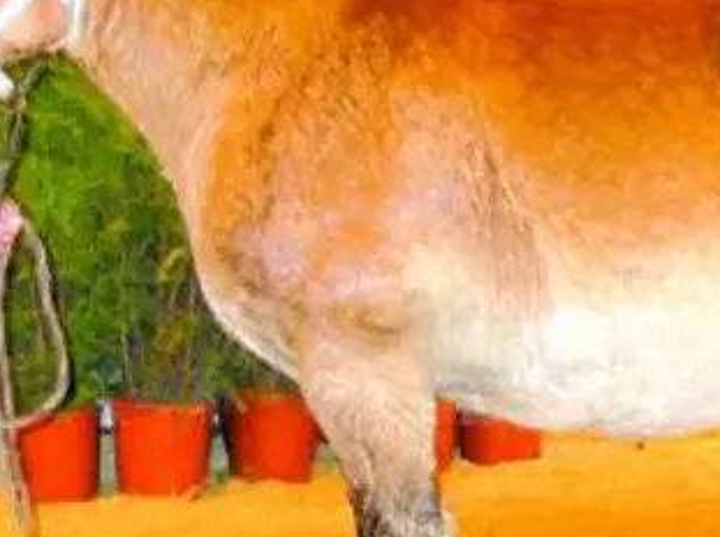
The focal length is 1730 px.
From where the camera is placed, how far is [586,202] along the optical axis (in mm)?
3635

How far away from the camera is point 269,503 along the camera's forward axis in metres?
6.37

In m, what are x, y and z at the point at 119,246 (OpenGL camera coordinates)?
(-0.91, 0.08, -6.55)

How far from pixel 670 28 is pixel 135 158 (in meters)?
3.11

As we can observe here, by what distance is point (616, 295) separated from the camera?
11.9 ft

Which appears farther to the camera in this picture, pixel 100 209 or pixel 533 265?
pixel 100 209

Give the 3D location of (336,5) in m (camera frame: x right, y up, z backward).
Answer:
(-0.05, 0.57, -3.75)

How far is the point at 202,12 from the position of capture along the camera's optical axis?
12.3 ft

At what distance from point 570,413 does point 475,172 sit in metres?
0.57

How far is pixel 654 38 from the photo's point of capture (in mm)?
3777

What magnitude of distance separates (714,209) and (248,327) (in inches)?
40.4

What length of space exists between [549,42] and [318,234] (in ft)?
2.20

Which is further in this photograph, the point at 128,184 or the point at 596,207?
the point at 128,184

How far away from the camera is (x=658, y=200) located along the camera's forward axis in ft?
12.0

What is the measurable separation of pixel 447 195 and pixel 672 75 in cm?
58

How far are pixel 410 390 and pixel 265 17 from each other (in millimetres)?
863

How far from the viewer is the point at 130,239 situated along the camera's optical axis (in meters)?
6.58

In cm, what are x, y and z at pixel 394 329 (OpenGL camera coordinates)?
(7, -13, -359)

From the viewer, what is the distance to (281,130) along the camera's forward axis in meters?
3.64

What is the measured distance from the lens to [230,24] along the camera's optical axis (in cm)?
375
